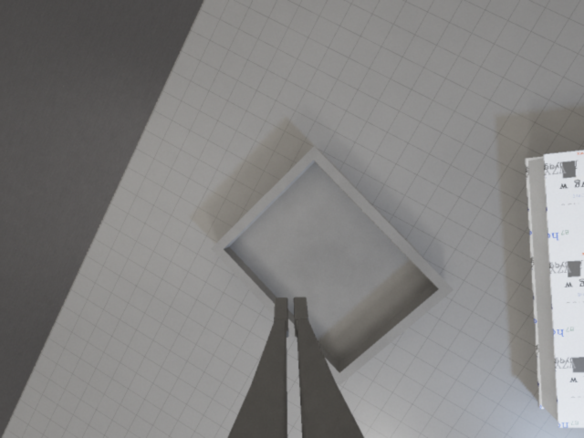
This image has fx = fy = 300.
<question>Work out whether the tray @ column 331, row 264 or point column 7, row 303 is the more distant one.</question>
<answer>point column 7, row 303</answer>
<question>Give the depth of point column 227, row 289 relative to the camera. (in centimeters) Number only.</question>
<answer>26.8</answer>
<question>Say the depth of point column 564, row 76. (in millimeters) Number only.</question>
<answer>225</answer>
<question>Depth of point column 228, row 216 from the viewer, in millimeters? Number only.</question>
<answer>264</answer>
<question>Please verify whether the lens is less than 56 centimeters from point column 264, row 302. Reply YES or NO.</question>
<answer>YES</answer>
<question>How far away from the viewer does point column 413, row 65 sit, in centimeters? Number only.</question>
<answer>23.7</answer>
